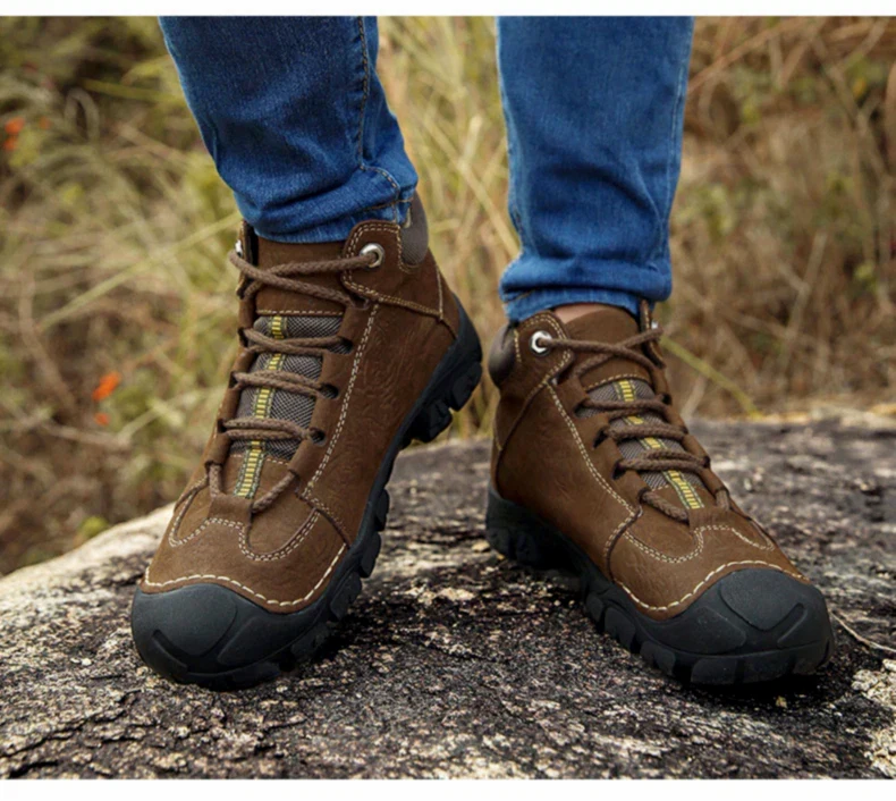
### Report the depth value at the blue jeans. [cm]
72.8

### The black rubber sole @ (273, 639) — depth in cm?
67.4

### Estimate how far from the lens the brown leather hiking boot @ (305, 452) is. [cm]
71.6

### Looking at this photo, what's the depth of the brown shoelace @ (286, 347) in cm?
73.7

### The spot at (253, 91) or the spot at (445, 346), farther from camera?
spot at (445, 346)

